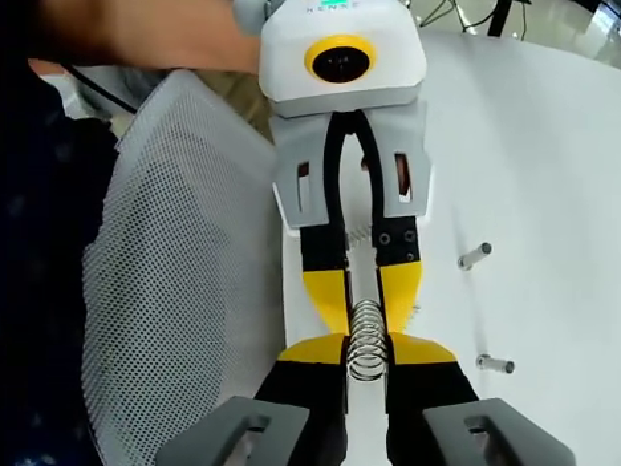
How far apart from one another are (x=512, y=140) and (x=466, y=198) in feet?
0.437

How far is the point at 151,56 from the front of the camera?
0.187 meters

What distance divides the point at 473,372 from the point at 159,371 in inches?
11.29

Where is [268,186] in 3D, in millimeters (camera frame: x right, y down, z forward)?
(-51, -55, 334)

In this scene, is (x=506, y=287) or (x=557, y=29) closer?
(x=506, y=287)

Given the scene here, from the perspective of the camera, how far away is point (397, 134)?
0.131 metres

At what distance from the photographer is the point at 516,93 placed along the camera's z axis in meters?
0.325

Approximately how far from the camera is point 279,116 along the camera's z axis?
13.6cm

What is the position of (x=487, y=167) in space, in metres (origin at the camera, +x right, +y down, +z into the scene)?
(0.217, -0.079, 0.291)

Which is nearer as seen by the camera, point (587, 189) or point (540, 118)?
point (587, 189)

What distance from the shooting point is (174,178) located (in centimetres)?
22.7

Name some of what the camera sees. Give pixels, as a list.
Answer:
- mesh chair (175, 284)

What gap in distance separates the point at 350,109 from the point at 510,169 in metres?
0.280

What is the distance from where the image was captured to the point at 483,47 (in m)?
0.375

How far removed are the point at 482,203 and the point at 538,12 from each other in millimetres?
2561

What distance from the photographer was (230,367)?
252mm

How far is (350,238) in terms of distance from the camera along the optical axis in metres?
0.293

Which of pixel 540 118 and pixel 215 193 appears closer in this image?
pixel 215 193
